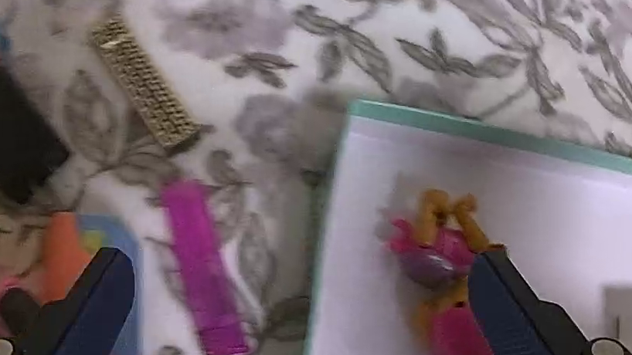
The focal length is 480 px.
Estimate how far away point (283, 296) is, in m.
0.205
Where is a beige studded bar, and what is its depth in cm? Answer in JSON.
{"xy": [146, 79], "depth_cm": 22.3}
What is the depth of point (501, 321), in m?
0.093
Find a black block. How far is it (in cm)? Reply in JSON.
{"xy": [7, 133], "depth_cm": 18.7}
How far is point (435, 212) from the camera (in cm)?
20.7
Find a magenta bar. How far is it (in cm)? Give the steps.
Location: (208, 276)
Opposite edges: (179, 277), (225, 264)
Apparent size = √((225 - 179)² + (277 - 264)²) = 48 px
True size ≈ 2.1 cm
Depth = focal length · true size / apparent size = 480 · 2.1 / 48 = 21.0 cm
